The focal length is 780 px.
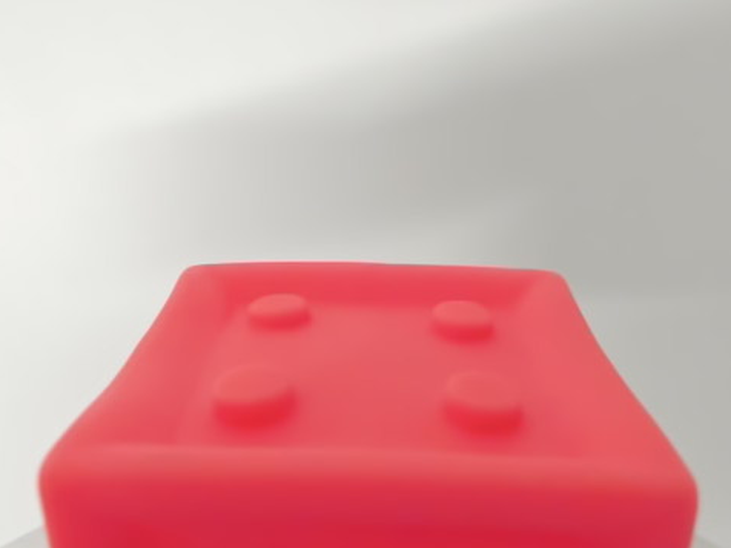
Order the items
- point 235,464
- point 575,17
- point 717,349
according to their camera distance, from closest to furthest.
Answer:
point 235,464
point 575,17
point 717,349

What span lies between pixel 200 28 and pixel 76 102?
35 mm

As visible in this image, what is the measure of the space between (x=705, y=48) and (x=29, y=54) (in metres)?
0.159

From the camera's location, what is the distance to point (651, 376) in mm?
206

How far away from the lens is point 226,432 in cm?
7.2

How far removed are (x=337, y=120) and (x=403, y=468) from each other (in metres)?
0.133

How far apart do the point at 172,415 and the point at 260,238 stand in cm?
12.6

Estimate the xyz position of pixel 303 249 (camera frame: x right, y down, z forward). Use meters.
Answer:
(-0.016, -0.006, 0.198)

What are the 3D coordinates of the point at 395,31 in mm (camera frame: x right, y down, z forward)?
(7, -57, 182)

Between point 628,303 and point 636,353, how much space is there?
15 millimetres

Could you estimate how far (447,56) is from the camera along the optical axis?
183 mm

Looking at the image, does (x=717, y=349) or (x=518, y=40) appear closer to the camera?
(x=518, y=40)

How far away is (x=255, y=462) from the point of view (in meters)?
0.068

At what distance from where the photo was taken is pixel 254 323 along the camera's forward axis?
0.299 ft

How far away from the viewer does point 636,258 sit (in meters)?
0.197

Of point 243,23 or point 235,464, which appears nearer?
point 235,464

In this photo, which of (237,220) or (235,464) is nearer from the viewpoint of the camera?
(235,464)

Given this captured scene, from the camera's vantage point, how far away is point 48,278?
7.94 inches

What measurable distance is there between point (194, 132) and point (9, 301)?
0.066 meters

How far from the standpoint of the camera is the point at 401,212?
19.5 cm

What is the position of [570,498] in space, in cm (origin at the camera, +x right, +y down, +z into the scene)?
(1.8, 2.0, 6.8)

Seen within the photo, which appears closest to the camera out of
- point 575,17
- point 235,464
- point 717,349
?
point 235,464

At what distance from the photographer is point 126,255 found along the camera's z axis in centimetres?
19.9
